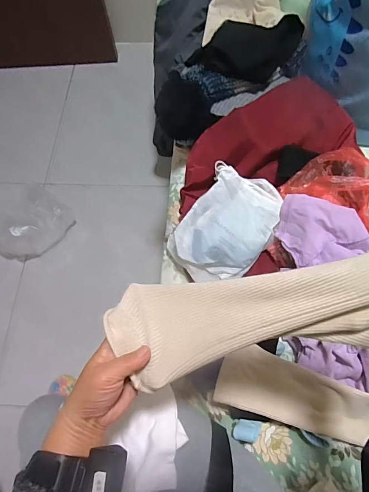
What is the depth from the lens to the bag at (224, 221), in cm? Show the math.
Opposite edges: (261, 179), (195, 282)
True size across the line of sight: about 23.3 cm
Size in pixels = sqrt((261 - 195)^2 + (282 - 179)^2) = 122 px
Focal length: about 340 px
Depth = focal length * true size / size in pixels = 340 * 23.3 / 122 = 64.9 cm
